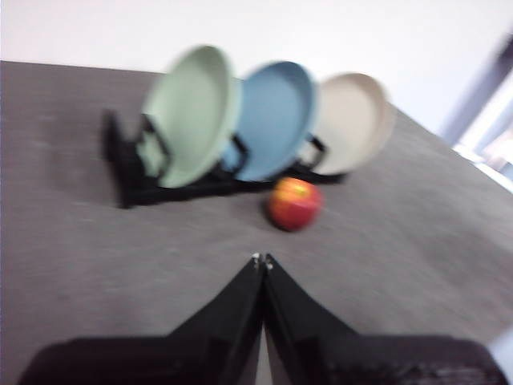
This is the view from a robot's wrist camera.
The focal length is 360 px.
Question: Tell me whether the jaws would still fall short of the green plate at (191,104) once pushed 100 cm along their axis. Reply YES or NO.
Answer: NO

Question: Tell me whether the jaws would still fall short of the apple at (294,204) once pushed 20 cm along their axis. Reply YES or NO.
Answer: YES

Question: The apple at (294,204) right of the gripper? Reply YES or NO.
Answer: YES

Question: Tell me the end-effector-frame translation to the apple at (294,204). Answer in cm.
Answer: 4.4 right; 11.7 down; 34.6 forward

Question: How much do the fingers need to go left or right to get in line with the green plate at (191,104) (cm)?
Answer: 10.5 left

